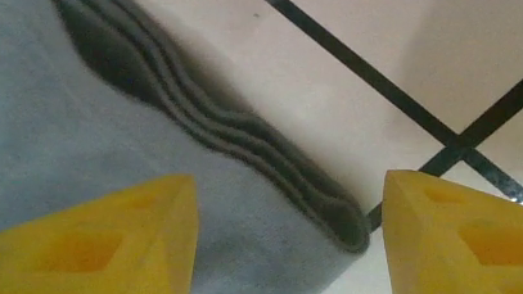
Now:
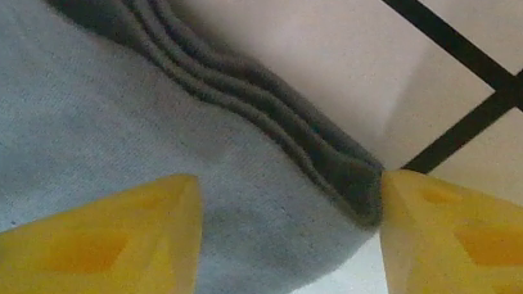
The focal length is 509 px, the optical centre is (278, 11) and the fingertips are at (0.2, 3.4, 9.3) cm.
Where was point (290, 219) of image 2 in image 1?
[286, 246]
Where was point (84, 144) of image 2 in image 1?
[114, 178]
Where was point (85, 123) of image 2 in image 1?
[115, 162]
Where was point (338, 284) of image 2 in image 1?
out of view
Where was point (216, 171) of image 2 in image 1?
[223, 205]
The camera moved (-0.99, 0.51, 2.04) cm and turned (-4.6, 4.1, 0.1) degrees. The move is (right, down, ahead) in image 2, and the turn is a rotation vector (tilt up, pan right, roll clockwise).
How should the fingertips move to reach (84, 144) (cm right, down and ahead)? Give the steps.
Match in image 1: (114, 178)
Lens distortion: small
Corrected for the turn = (114, 178) rotated by (4.6, -4.1, -0.1) degrees = (77, 138)
Disparity in x = 77 − 84 = -7 px, too small to triangulate
Estimated depth ≈ 11.5 cm
Right of the camera = (x − centre x) × depth ÷ focal length = (84 − 278) × 11.5 ÷ 509 = -4.4 cm
Down from the camera = (y − centre y) × depth ÷ focal length = (144 − 11) × 11.5 ÷ 509 = 3.0 cm
From the fingertips = (right, down, depth) − fingertips = (-4.4, 3.0, 11.5) − (0.2, 3.4, 9.3) = (-4.6, -0.4, 2.2) cm
Between the fingers? no
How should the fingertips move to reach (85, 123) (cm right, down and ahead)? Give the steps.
Match in image 1: (115, 162)
Lens distortion: small
Corrected for the turn = (115, 162) rotated by (4.6, -4.1, -0.1) degrees = (78, 122)
Disparity in x = 78 − 85 = -7 px, too small to triangulate
Estimated depth ≈ 11.2 cm
Right of the camera = (x − centre x) × depth ÷ focal length = (85 − 278) × 11.2 ÷ 509 = -4.2 cm
Down from the camera = (y − centre y) × depth ÷ focal length = (123 − 11) × 11.2 ÷ 509 = 2.5 cm
From the fingertips = (right, down, depth) − fingertips = (-4.2, 2.5, 11.2) − (0.2, 3.4, 9.3) = (-4.4, -0.9, 1.9) cm
Between the fingers? no
